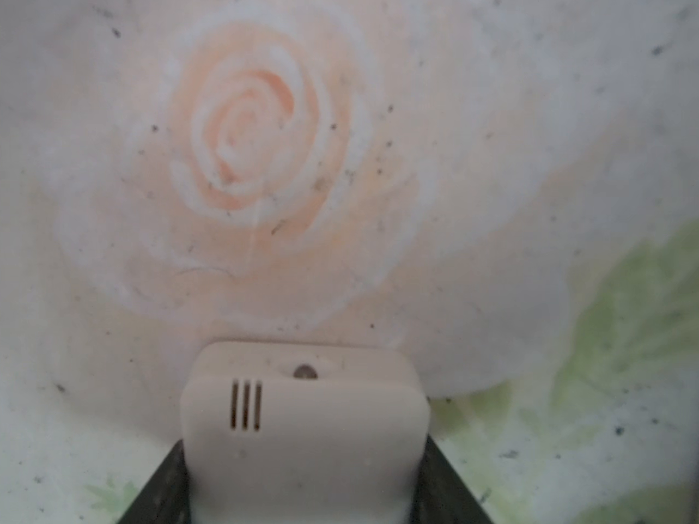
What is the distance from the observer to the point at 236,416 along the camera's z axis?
7.4cm

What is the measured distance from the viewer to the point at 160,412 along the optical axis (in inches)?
3.65

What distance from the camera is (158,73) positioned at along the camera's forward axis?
6.5 cm

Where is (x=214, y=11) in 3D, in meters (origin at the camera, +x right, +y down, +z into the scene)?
(-0.024, -0.042, 0.062)

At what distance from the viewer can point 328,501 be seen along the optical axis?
3.22 inches

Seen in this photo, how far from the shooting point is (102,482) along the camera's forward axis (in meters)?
0.101

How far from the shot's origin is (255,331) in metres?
0.086

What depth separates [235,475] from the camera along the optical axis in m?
0.077

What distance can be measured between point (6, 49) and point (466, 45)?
86 millimetres

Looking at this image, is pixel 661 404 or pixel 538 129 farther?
pixel 661 404

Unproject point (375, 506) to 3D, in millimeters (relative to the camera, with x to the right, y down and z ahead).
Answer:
(5, 50, 84)

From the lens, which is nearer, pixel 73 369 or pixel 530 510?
pixel 73 369

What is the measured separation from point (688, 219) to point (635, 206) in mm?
11

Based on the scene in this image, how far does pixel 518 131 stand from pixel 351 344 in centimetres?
5.4

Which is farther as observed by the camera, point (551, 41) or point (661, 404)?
point (661, 404)

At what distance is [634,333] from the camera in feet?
0.298

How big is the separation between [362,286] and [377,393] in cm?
2.1

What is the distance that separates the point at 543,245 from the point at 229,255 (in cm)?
6.7

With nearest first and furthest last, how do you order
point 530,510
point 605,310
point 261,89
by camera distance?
point 261,89 < point 605,310 < point 530,510

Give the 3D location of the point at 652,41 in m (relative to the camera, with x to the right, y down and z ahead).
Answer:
(0.052, -0.036, 0.070)

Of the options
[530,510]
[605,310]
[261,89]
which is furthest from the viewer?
[530,510]

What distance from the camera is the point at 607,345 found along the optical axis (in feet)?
0.302

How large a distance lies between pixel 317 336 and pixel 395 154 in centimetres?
4.2
